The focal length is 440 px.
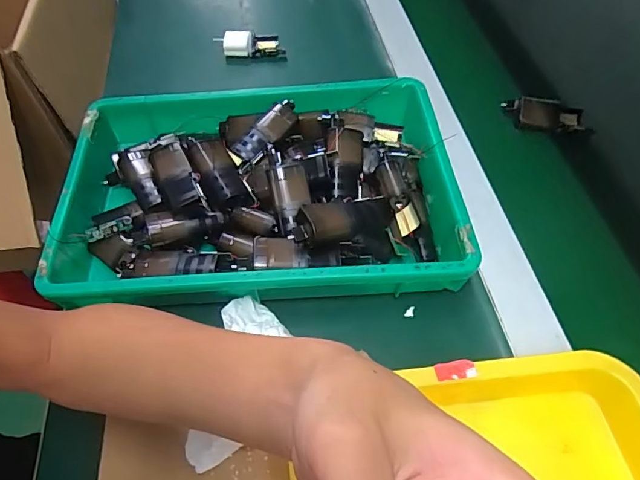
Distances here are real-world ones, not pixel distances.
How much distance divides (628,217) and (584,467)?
0.753 meters

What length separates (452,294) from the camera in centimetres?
41.3

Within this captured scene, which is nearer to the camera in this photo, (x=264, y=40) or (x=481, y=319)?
(x=481, y=319)

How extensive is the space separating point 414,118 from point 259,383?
370mm

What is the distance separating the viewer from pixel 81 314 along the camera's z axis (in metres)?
0.301

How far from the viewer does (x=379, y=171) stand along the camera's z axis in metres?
0.430

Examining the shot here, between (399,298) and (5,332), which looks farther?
(399,298)

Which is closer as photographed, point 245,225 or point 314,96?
point 245,225

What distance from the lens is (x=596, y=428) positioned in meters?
0.343

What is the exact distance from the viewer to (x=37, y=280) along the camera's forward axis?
0.348m

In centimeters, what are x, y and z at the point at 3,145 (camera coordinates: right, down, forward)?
(-32.0, -9.5, 41.7)

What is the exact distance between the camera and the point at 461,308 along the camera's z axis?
41.2cm

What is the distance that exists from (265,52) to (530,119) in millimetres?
356

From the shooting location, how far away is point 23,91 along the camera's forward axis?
0.435m

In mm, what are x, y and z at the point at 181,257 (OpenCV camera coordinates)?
(-128, 17, 398)

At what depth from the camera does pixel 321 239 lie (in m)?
0.374

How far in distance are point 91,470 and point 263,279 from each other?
0.194 m

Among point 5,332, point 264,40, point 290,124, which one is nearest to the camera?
point 5,332

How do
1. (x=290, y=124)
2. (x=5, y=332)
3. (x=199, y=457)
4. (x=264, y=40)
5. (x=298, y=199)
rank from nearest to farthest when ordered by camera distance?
(x=5, y=332), (x=199, y=457), (x=298, y=199), (x=290, y=124), (x=264, y=40)

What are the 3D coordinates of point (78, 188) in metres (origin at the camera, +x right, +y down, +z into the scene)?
(-0.242, -0.051, 0.421)

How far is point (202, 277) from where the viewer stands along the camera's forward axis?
1.158 ft

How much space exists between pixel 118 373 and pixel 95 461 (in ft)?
0.379

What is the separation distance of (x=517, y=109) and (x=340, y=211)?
30.7cm
